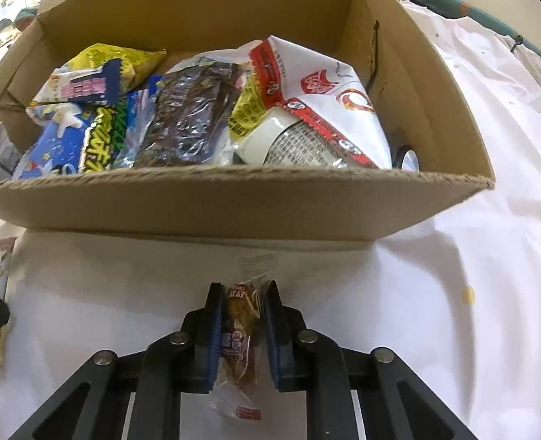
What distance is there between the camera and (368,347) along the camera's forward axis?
0.11 meters

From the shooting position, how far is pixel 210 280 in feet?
0.41

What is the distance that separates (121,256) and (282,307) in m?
0.10

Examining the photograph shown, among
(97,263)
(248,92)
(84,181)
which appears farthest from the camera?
(97,263)

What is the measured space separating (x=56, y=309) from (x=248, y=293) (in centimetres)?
12.7

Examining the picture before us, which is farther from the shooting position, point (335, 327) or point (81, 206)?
point (335, 327)

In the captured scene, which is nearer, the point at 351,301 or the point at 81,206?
the point at 81,206

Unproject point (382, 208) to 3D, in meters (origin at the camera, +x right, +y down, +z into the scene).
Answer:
(0.040, -0.004, 0.083)

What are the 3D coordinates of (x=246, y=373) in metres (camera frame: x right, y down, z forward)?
(-0.009, 0.068, 0.096)

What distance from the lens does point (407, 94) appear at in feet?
0.30

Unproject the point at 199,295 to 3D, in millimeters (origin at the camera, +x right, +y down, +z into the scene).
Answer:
(-36, 39, 121)

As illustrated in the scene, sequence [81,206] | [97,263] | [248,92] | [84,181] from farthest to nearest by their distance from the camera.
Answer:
1. [97,263]
2. [248,92]
3. [81,206]
4. [84,181]

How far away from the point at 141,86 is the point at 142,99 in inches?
1.52

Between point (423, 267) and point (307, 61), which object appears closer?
point (307, 61)

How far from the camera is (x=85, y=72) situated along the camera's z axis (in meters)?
0.11

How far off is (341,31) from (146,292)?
253mm

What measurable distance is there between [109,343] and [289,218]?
0.12 metres

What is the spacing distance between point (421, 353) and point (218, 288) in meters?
0.11

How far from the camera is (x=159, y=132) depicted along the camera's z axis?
0.13m

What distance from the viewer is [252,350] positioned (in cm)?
10.1

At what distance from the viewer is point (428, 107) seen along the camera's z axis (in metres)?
0.08

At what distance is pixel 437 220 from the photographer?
13.8 cm

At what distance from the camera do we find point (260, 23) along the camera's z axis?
6.79 inches
